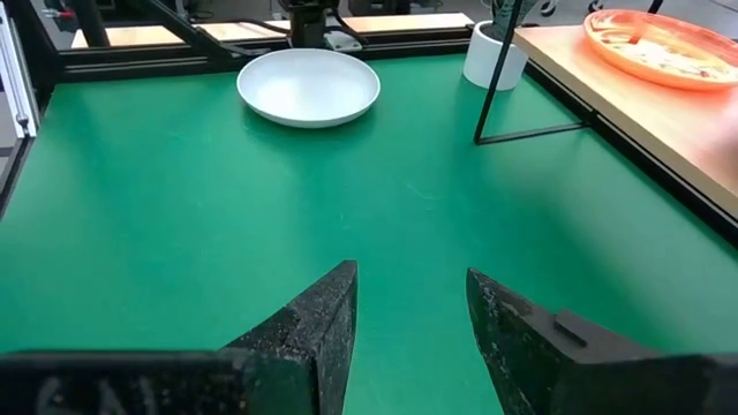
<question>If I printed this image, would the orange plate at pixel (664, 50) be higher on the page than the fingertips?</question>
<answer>yes</answer>
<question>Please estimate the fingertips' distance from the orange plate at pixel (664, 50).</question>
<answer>42.1 cm</answer>
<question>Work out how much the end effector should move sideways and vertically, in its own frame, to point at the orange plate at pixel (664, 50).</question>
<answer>right: 28.1 cm / up: 7.5 cm</answer>
